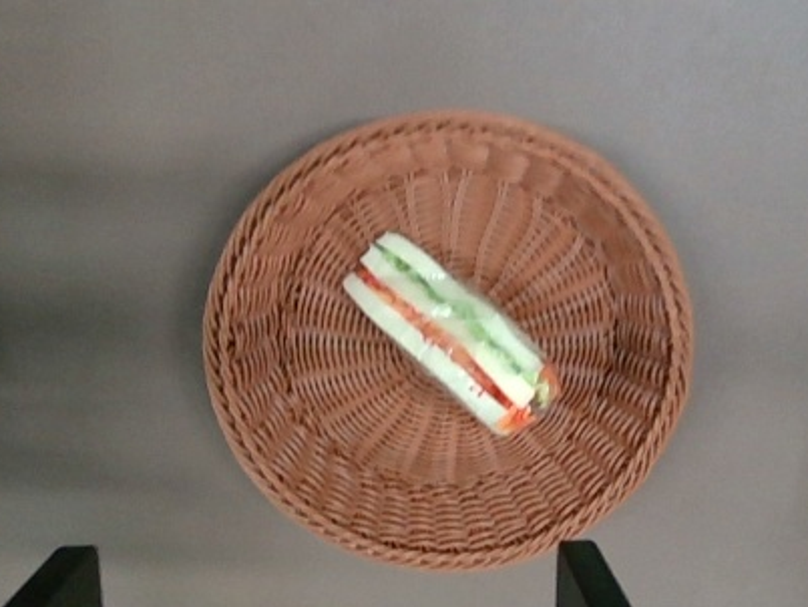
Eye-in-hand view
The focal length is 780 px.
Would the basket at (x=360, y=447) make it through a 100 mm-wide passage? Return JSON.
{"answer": false}

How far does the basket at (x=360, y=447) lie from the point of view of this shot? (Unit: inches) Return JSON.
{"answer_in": 20.9}

